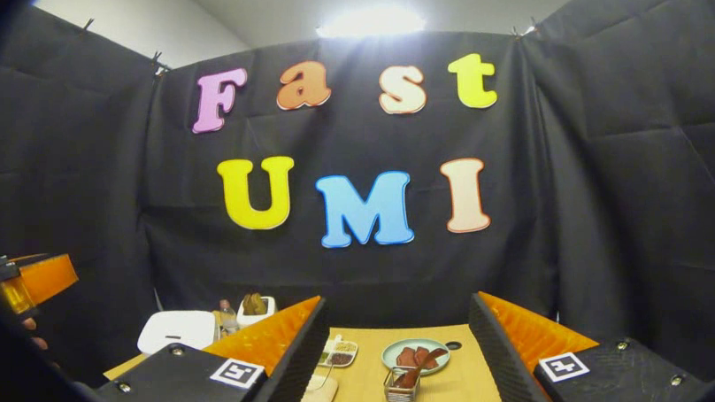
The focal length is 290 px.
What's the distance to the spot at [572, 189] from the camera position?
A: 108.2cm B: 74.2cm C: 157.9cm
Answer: B
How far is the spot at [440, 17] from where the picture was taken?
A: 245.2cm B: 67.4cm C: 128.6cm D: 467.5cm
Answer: A
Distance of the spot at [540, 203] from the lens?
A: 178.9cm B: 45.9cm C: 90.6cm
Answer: C
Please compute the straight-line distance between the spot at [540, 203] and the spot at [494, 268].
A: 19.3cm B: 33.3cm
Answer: B
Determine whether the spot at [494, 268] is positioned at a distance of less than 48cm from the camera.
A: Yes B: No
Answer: B
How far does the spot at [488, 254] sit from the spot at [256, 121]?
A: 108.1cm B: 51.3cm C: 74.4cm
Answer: A
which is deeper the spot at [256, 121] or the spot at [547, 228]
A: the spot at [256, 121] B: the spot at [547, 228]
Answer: A
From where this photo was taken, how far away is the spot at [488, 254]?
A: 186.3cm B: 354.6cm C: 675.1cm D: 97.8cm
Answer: D
